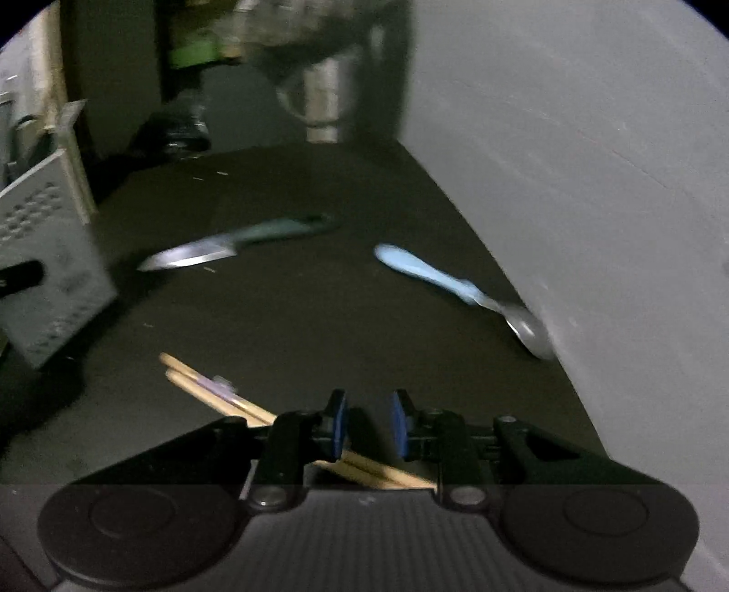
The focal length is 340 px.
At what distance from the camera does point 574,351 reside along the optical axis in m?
0.204

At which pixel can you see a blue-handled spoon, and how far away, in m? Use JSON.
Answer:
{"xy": [437, 278], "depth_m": 0.256}

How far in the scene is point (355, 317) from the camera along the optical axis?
237mm

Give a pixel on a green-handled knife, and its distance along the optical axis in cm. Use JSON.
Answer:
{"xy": [228, 246], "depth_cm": 29.4}

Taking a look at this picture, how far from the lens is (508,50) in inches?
7.75

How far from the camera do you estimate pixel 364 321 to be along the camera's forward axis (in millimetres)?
235

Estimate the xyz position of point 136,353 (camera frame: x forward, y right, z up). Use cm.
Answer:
(20.5, -17.2, -2.5)

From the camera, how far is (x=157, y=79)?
1.285 m

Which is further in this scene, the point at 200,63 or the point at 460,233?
the point at 200,63

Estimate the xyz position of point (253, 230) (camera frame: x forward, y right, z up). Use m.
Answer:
(0.305, -0.113, 0.086)

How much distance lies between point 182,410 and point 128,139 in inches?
83.39

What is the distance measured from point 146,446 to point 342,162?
16.95 inches

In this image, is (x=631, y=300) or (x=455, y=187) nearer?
(x=631, y=300)

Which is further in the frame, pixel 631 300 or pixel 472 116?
pixel 472 116

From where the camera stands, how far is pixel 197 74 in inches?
53.99

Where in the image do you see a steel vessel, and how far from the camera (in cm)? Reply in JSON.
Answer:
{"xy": [323, 104], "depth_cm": 68.0}

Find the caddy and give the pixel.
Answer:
[50, 273]

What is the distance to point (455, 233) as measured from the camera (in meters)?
0.321

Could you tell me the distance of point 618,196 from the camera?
14.5 cm

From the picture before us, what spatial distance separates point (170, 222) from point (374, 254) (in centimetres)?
24.6

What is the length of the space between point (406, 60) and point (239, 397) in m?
0.531
